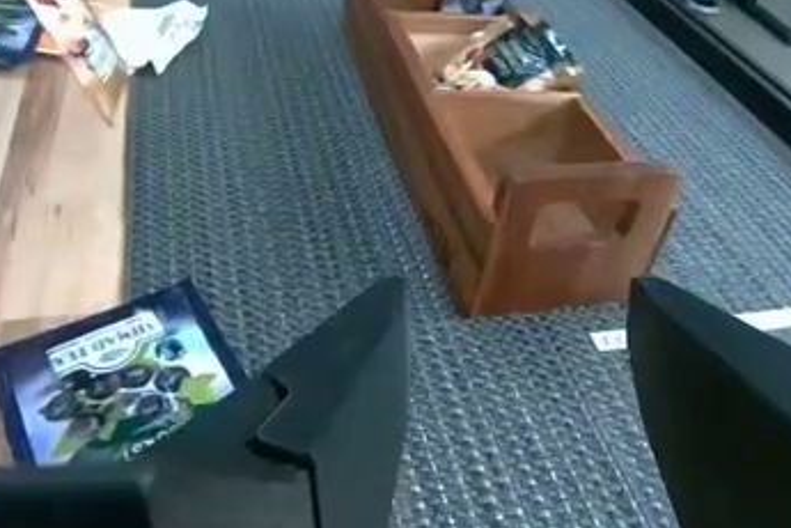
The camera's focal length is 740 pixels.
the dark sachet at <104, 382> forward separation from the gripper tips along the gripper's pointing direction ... 89 mm
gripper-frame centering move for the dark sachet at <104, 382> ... 116 mm to the left and 78 mm down
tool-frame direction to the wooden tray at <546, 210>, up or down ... down
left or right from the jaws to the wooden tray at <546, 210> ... right
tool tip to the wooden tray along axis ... 149 mm
